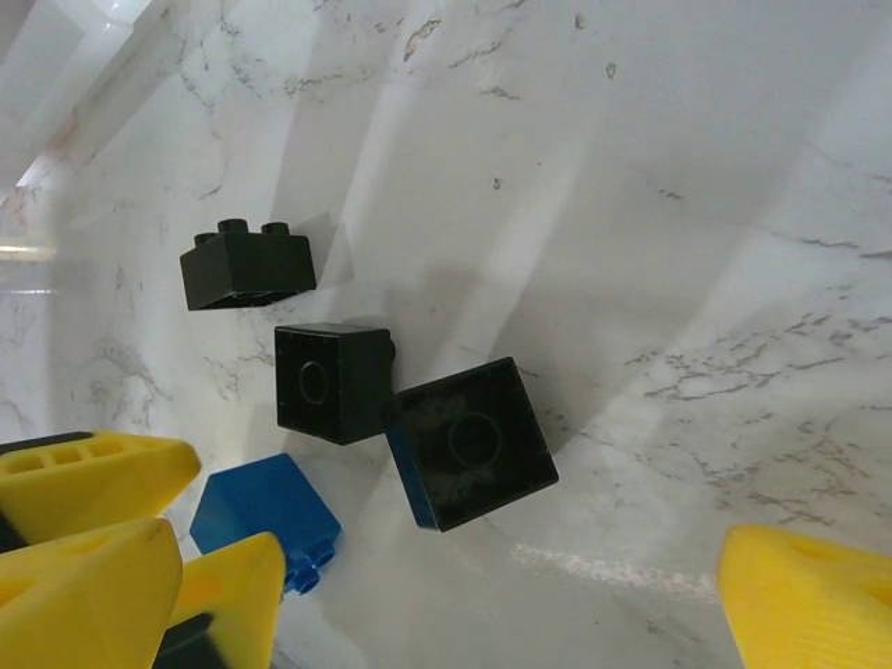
Operator: How far is it, along the gripper's heading, from the fingertips to the blue lego at <265, 495> (inches)?
Robot: 3.3
Operator: How far do the fingertips need to slide left or right to match up with the blue lego at <265, 495> (inches)?
Robot: 2.6 to the left
Operator: fingertips to the square black brick at <466, 439>, forward component along the approach axis only (inches)?
Robot: 1.4
